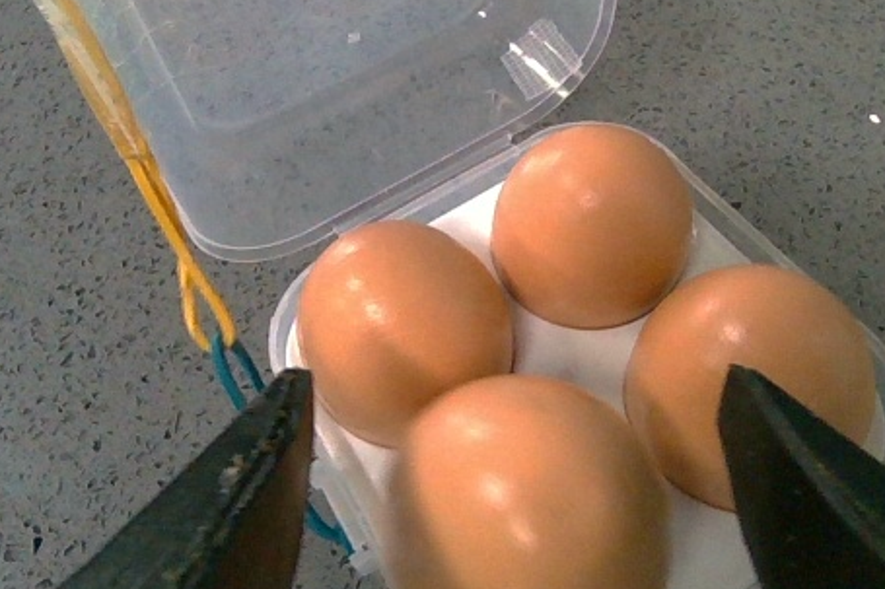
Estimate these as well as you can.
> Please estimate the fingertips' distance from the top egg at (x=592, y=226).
The gap is 5.4 cm.
